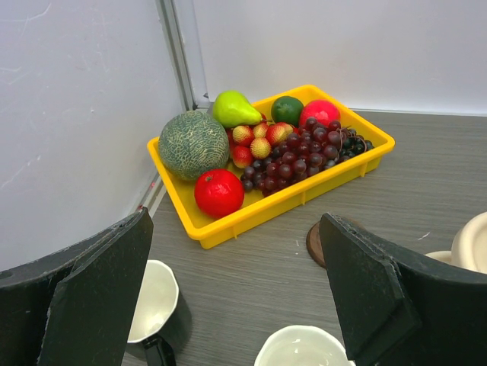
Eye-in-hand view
With the yellow bin at pixel x=257, y=210 held still, would the gripper need to move right to line up with it?
Answer:
yes
Taking the dark mug at pixel x=154, y=313 as the fixed target, in which direction, right or left, must the yellow bin at pixel x=257, y=210 travel within the frame?
Answer:
left
For a robot that picked up the dark mug at pixel x=154, y=313, which way would it carry it to reach the pear at pixel x=233, y=110, left or right in the frame?
Answer:
right
Does the netted green melon at pixel x=193, y=140 have to be shifted right or left in the frame to come in line with the gripper?
Answer:
right
Which way in the image, up or down, should the robot move the dark mug at pixel x=154, y=313 to put it at the netted green melon at pixel x=193, y=140?
Answer:
up
Is it true that advancing the gripper 50 millimetres would make its fingertips overshoot the dark mug at pixel x=154, y=313?
Answer:
yes
